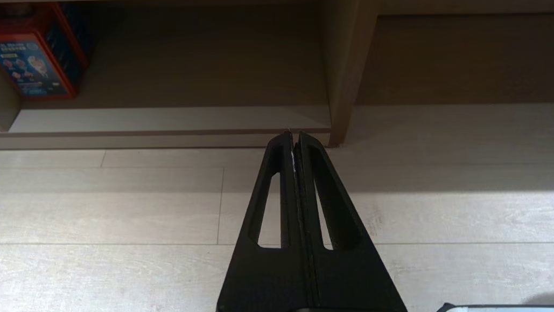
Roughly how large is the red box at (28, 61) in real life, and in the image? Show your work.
Actual span ≈ 16.4 cm
Endpoints: (6, 75), (67, 37)
Span in pixels = √((67 - 6)² + (75 - 37)²) = 72 px
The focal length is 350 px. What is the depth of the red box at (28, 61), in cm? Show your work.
Depth = focal length · actual span / span in pixels = 350 · 16.4 / 72 = 79.7 cm
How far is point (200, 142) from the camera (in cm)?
86.2
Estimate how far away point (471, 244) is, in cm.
73.3
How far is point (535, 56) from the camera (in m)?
1.025
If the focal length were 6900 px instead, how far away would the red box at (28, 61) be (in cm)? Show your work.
Depth = focal length · actual span / span in pixels = 6900 · 16.4 / 72 = 1571.7 cm
